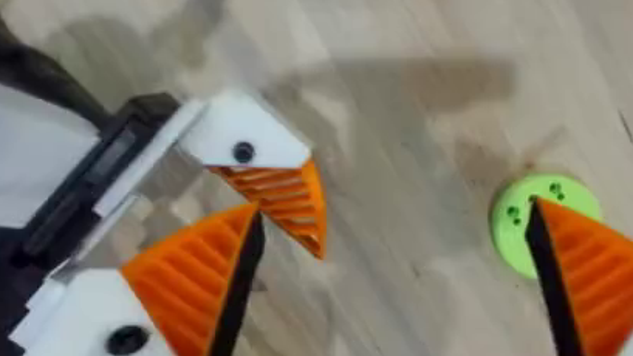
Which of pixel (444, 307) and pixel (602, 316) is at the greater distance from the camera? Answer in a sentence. Pixel (444, 307) is the farther one.
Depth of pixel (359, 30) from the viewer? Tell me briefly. Maybe 43.8 centimetres.
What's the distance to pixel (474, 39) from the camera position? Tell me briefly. Looks like 43.3 centimetres.
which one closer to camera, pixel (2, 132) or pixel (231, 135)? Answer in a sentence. The nearer one is pixel (2, 132).
